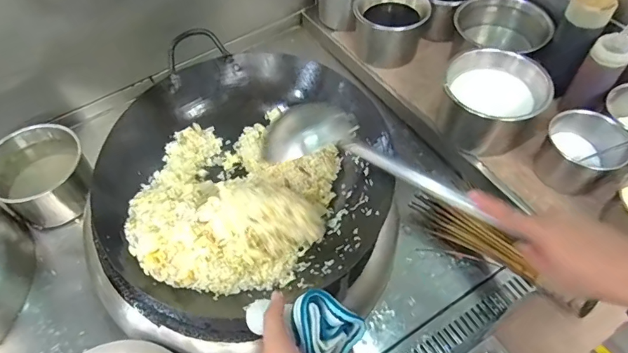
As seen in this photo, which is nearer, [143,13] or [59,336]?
[59,336]

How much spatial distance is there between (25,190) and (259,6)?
64.2cm

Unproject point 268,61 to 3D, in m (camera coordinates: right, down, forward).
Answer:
(-0.079, -0.196, 0.715)

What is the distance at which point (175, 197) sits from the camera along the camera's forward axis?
0.64 metres

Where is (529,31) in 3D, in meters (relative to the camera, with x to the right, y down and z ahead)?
(0.418, -0.283, 0.851)

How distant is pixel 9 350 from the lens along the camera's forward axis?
684 millimetres

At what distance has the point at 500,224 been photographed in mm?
485

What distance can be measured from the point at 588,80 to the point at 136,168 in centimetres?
77.5

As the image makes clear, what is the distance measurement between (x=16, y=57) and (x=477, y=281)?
36.58 inches

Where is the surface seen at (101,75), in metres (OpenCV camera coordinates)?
(-0.471, -0.225, 0.912)

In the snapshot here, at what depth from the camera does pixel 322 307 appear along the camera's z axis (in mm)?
457

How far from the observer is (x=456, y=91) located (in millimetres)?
747

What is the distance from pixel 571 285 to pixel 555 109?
49.0 centimetres

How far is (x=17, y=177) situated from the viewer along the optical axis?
0.77 metres

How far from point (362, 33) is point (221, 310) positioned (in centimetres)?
65.6

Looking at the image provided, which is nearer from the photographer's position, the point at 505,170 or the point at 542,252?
the point at 542,252

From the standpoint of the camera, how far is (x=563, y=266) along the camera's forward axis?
448mm

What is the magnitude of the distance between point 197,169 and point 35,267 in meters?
0.37

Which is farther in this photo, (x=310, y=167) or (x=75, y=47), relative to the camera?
(x=75, y=47)

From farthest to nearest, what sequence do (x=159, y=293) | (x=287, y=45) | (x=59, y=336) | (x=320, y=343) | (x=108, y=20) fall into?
(x=287, y=45) → (x=108, y=20) → (x=59, y=336) → (x=159, y=293) → (x=320, y=343)

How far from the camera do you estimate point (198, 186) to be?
670mm

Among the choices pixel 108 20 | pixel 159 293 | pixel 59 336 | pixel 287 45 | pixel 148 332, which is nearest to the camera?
pixel 159 293

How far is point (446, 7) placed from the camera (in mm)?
899
